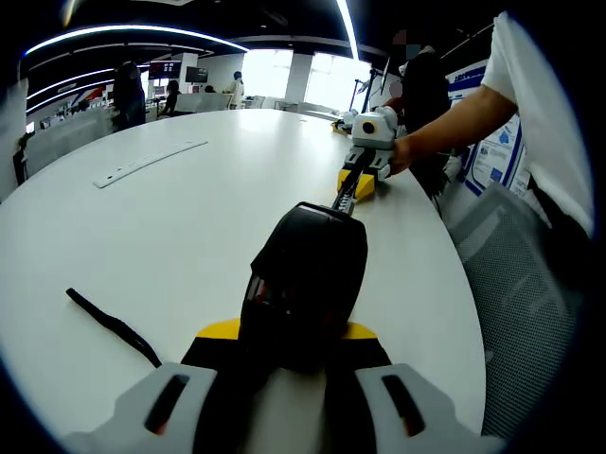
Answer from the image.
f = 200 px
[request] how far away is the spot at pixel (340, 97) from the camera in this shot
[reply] From where the picture was taken, the spot at pixel (340, 97) is about 4488 mm away.
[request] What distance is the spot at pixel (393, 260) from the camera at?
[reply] The distance from the camera to the spot at pixel (393, 260) is 208 mm.
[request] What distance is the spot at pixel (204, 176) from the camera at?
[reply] Looking through the camera, the spot at pixel (204, 176) is about 282 mm away.
